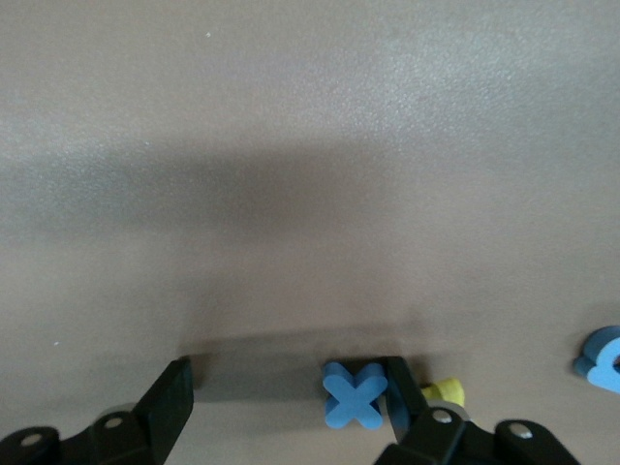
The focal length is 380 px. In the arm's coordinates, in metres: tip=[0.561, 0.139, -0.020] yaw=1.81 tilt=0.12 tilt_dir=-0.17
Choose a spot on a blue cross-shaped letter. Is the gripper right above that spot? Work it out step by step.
Blue cross-shaped letter: pixel (354, 396)
Going straight down, the gripper lands at: (287, 370)
Gap right in the image ≈ 0.028 m
Gap up in the image ≈ 0.002 m
Image right, in the arm's axes = (cos(yaw), sin(yaw)) = (cos(1.81), sin(1.81)) = (-0.237, 0.972)
Image up, in the arm's axes = (-sin(yaw), cos(yaw)) = (-0.972, -0.237)
Move = gap right × image right + gap up × image up = 0.028 × (-0.237, 0.972) + 0.002 × (-0.972, -0.237) = (-0.009, 0.027) m
New position = tip + move = (0.561, 0.139) + (-0.009, 0.027) = (0.552, 0.166) m
Length of the move = √((-0.009)² + 0.027²) = 0.028 m
Lined up (within 0.02 m)? 0.028 ≥ 0.02, so no
